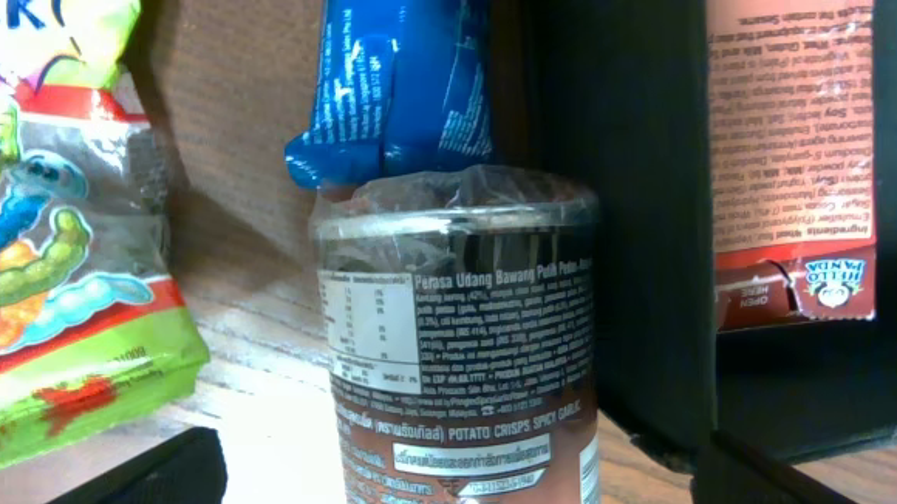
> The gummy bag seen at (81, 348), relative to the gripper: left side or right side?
To reach the gummy bag seen at (81, 348), the hand has to go left.
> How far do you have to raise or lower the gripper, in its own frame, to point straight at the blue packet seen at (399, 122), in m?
The gripper's vertical error to the blue packet seen at (399, 122), expressed in its own frame, is 0.051 m up.
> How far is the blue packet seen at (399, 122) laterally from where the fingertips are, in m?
The sideways correction needed to align the end effector with the blue packet seen at (399, 122) is 0.013 m left.
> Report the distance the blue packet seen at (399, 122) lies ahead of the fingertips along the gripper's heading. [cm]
Depth-wise, along the approach, the blue packet seen at (399, 122) lies in front of the fingers by 6.3 cm.
